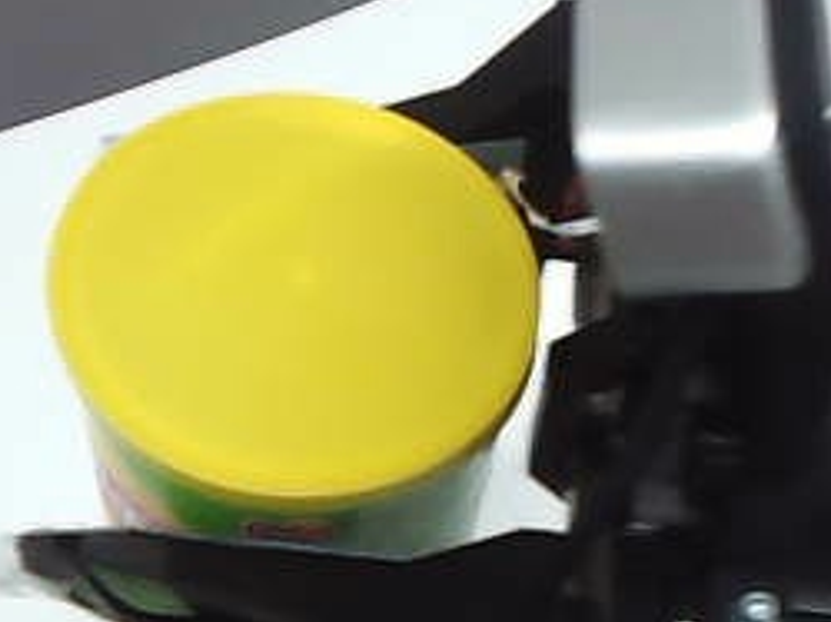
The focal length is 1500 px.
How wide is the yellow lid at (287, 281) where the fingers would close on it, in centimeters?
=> Probably around 6.9 centimeters.
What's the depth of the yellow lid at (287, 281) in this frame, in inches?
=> I'd say 8.7 inches.
